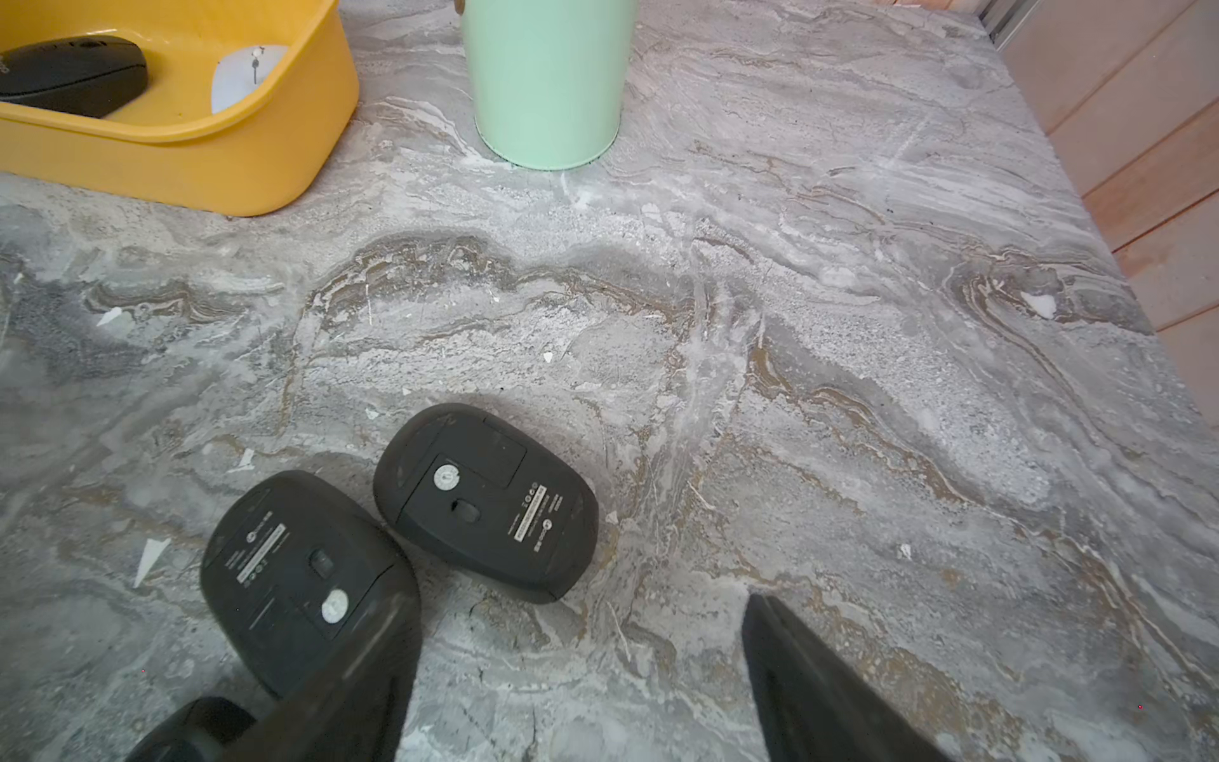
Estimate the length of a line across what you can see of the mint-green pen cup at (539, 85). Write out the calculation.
Physical span ~ 9.8 cm
Edge pixels: (471, 85), (623, 85)
Apparent span = 623 - 471 = 152 px
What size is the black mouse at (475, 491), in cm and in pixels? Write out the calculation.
Physical span ~ 9.9 cm
Edge pixels: (388, 445), (592, 553)
Apparent span = sqrt((592 - 388)**2 + (553 - 445)**2) = 231 px
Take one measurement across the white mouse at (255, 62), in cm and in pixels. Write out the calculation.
Physical span ~ 5.6 cm
Edge pixels: (211, 93), (280, 45)
Apparent span = sqrt((280 - 211)**2 + (93 - 45)**2) = 84 px
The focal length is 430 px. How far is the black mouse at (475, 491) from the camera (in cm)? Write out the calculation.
Depth = focal length * physical span / apparent span = 430 * 9.9 / 231 = 18.4 cm
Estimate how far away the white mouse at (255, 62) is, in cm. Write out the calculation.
Depth = focal length * physical span / apparent span = 430 * 5.6 / 84 = 28.7 cm
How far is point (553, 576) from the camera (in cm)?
17.5
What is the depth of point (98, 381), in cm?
22.3
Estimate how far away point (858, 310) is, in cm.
26.7
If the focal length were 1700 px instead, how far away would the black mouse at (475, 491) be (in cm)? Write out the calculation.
Depth = focal length * physical span / apparent span = 1700 * 9.9 / 231 = 72.9 cm
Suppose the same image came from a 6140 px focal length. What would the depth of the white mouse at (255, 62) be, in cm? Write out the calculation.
Depth = focal length * physical span / apparent span = 6140 * 5.6 / 84 = 409.3 cm
